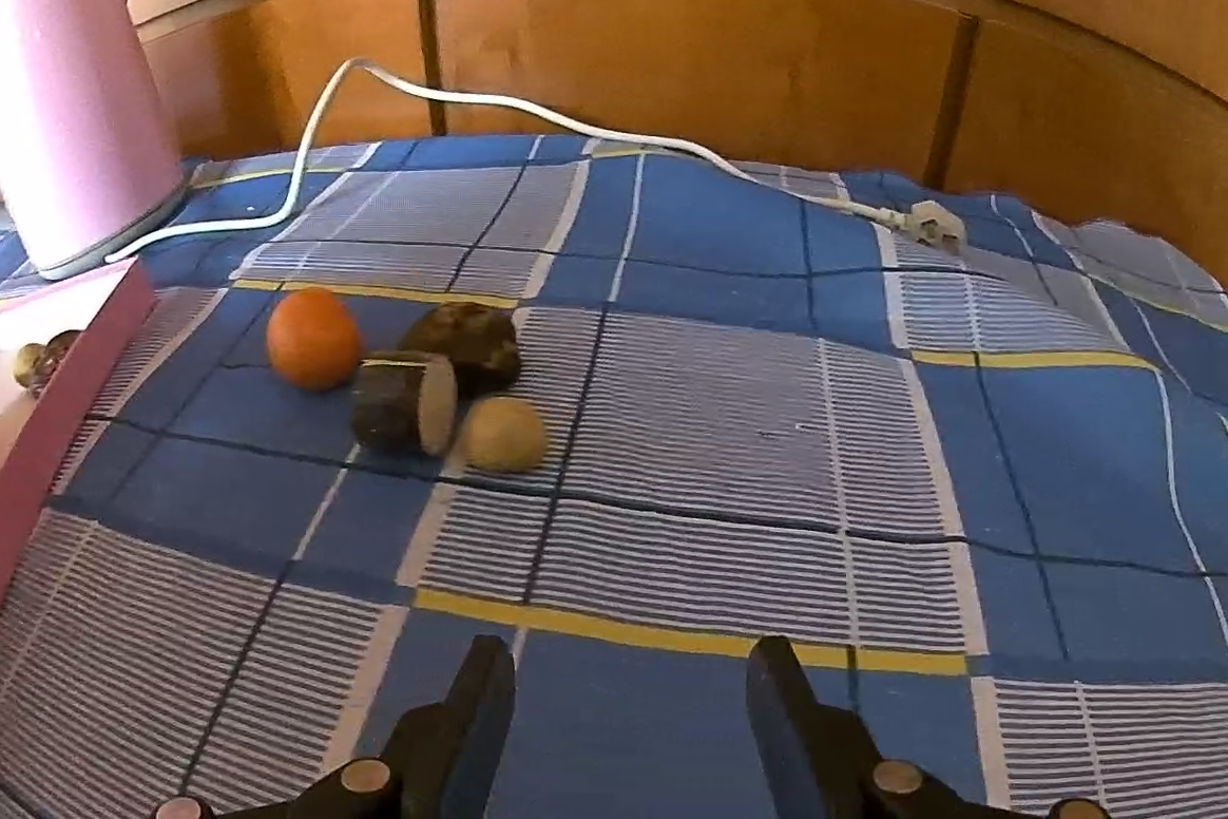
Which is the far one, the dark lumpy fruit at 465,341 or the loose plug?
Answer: the loose plug
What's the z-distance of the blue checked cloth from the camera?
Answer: approx. 22.2 cm
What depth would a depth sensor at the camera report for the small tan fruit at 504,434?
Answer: approx. 20.7 cm
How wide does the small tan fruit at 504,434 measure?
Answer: approx. 2.9 cm
